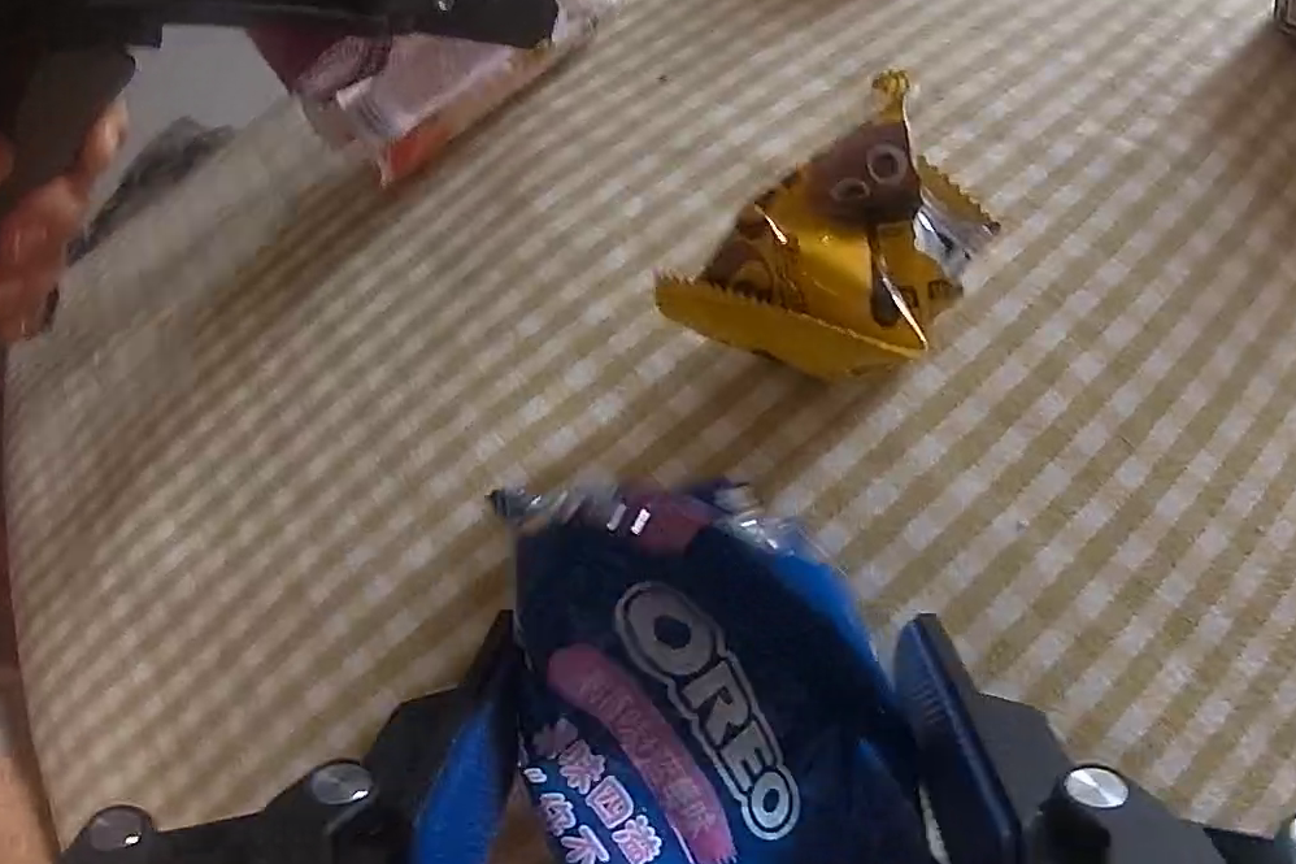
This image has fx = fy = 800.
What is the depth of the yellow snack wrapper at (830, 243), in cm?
14.0
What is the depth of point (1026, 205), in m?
0.165
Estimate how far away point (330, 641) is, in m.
0.148
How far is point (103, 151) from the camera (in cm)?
14.3
